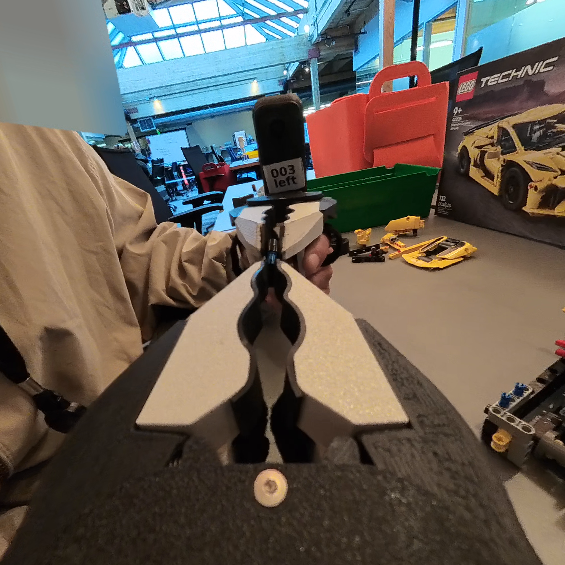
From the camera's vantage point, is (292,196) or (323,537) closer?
(323,537)

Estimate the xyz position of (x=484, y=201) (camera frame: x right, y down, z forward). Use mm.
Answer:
(372, -147, 531)

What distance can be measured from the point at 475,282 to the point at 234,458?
1.213 ft

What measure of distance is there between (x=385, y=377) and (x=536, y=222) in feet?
1.780

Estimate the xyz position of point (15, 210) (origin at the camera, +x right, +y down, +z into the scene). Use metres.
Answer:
(-0.215, -0.058, 0.221)

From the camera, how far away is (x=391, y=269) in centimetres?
45.5

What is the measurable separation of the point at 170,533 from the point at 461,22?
21.814ft

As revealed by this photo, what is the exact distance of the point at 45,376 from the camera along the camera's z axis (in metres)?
0.228

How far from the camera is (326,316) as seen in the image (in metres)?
0.097

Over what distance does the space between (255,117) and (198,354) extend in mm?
237

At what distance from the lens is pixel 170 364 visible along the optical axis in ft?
0.253

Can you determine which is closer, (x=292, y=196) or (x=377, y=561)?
(x=377, y=561)

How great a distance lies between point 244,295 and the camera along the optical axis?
0.107 m

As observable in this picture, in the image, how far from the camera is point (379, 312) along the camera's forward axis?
0.352 metres

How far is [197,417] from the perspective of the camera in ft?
0.207

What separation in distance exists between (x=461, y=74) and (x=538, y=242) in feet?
1.107

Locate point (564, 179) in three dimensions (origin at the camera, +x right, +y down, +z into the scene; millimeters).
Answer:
(396, -144, 410)

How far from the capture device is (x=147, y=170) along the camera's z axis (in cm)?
376.8

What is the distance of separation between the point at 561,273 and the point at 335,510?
0.481 metres

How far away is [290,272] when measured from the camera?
12.3 centimetres
